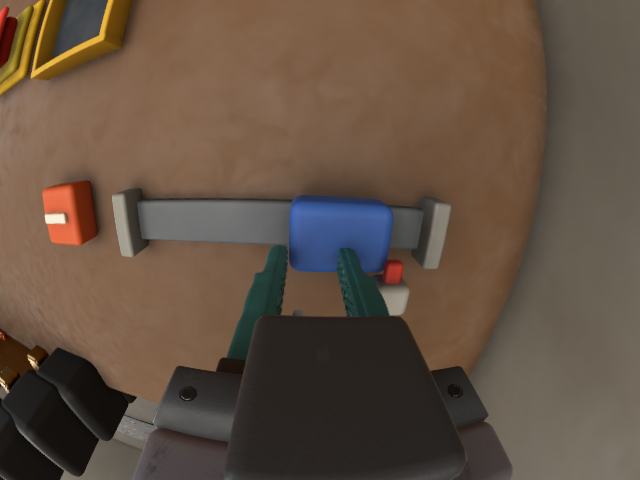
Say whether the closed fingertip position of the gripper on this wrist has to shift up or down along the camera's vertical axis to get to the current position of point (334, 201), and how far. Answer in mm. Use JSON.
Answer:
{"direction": "up", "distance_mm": 37}

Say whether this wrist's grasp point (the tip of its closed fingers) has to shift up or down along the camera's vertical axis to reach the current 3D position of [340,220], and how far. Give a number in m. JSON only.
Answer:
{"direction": "up", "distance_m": 0.024}

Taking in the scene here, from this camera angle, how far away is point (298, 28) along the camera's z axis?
152mm

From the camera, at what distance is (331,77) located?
0.554 ft

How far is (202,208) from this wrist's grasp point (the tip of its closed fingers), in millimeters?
97

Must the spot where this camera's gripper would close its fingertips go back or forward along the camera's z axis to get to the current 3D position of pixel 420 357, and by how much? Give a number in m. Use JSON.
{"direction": "back", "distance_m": 0.129}

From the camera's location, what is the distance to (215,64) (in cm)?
15.8

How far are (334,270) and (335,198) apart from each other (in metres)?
0.05

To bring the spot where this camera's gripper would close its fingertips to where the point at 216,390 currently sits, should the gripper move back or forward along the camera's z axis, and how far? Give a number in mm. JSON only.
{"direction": "back", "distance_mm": 117}

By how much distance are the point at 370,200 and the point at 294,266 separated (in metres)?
0.07

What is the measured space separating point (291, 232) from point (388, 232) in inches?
2.52

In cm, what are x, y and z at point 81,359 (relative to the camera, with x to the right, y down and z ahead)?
(-39.5, 19.8, 25.8)

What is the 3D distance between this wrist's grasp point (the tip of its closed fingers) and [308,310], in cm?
9.0

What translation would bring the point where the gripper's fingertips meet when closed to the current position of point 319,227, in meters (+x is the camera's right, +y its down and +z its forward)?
(0.005, -0.020, -0.007)

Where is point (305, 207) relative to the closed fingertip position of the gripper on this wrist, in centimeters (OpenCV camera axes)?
(-0.4, -3.2, -1.0)

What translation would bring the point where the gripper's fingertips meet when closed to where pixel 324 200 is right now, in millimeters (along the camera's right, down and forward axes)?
(8, -38, -3)

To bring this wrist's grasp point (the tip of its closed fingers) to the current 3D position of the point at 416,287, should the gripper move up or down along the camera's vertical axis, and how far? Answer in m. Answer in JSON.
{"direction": "down", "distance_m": 0.035}

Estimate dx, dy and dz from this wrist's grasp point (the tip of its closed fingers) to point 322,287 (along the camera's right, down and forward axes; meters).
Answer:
(0.007, 0.031, 0.062)

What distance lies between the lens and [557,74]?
145 mm

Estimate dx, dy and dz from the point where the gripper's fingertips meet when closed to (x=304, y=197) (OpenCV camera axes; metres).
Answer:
(-0.006, -0.041, 0.003)
